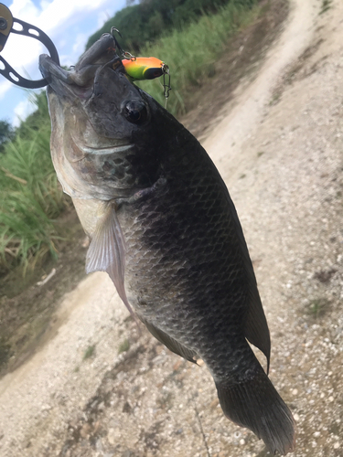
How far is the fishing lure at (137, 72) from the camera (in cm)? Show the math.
Edges: (112, 27), (166, 107)
Actual size: about 6.3 cm
Size in pixels = sqrt((166 - 112)^2 + (107 - 27)^2) = 97 px
Focal length: about 400 px
Distance from the camera = focal length * actual size / size in pixels = 400 * 6.3 / 97 = 26.0 cm
